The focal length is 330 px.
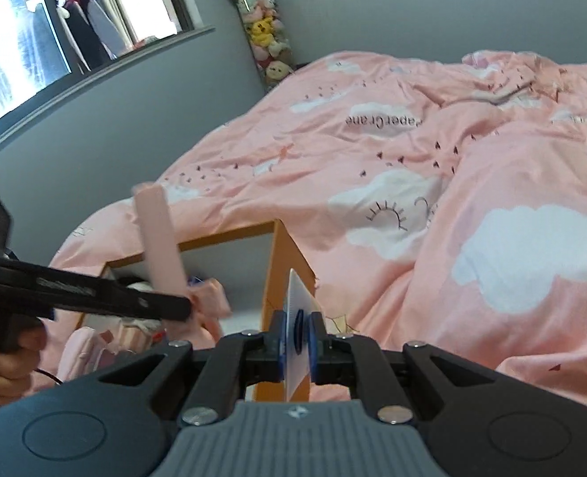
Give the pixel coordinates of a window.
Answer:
(16, 44)

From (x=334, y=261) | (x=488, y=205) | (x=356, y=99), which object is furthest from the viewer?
(x=356, y=99)

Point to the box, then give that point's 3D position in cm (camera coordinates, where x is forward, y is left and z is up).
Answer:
[280,262], at (33.9, 1.3, -2.4)

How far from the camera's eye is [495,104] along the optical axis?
65.5 cm

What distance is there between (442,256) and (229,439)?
1.182 ft

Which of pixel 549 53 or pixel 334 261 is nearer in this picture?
pixel 334 261

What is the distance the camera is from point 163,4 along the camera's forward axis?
1.733 meters

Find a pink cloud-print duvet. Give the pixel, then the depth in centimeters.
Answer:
[504, 217], 26.5 centimeters

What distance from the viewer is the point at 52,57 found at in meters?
1.399

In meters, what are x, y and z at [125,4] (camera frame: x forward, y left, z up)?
(1.906, 1.322, 1.836)

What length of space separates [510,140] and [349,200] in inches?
10.52

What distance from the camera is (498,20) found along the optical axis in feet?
4.185

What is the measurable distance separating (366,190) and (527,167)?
0.767ft

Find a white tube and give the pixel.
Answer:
[298,315]

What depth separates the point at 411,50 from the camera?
168.7 cm

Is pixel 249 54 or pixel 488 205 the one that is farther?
pixel 249 54

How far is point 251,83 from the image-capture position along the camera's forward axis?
211.6cm

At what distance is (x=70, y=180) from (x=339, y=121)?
51.13 inches

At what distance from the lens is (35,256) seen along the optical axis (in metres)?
1.208

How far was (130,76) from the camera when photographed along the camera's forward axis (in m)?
1.459

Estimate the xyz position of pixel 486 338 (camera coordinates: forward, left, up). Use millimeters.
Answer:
(219, -148, -77)
